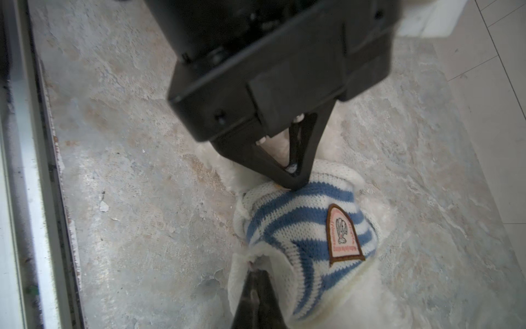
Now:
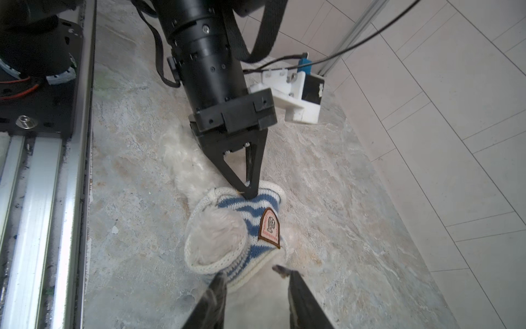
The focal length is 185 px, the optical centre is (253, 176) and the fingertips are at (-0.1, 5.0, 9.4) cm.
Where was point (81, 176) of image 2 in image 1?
[40, 132]
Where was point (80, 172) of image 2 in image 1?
[36, 125]
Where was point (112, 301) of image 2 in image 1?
[116, 296]
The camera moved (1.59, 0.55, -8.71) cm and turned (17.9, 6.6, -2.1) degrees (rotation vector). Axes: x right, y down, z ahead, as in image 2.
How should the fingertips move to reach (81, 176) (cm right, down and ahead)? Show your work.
Match in image 1: (40, 132)
Lens distortion: small
Corrected for the turn = (40, 132) rotated by (-17.9, -6.6, 2.1) degrees = (-7, 179)
Disparity in x = -7 − 81 = -88 px
Pixels from centre = -7 − 253 = -260 px
Depth = (focal length × move right − pixels from centre × move ahead) / disparity = (185 × 1.59 − (-260) × (-8.71)) / (-88) = (294.15 − 2264.6) / (-88) = -1970.45 / (-88) = 22.4 cm
Right of the camera = (x − centre x) × depth / focal length = (81 − 253) × 22.4 / 185 = -20.8 cm
Down from the camera = (y − centre y) × depth / focal length = (176 − 176) × 22.4 / 185 = 0.0 cm
Offset = (right, down, depth) − fingertips = (-20.8, 0.0, 22.4) − (-0.1, 5.0, 9.4) = (-20.7, -5.0, 13.0) cm
Between the fingers? no
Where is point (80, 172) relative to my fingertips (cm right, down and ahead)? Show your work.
Match in image 1: (36, 125)
Lens distortion: small
Corrected for the turn = (36, 125) rotated by (-17.9, -6.6, 2.1) degrees = (-9, 172)
Disparity in x = -9 − 80 = -89 px
Pixels from centre = -9 − 253 = -262 px
Depth = (focal length × move right − pixels from centre × move ahead) / disparity = (185 × 1.59 − (-262) × (-8.71)) / (-89) = (294.15 − 2282.02) / (-89) = -1987.87 / (-89) = 22.3 cm
Right of the camera ≈ -20.9 cm
Down from the camera ≈ -0.7 cm
Offset = (right, down, depth) − fingertips = (-20.9, -0.7, 22.3) − (-0.1, 5.0, 9.4) = (-20.8, -5.7, 12.9) cm
Between the fingers? no
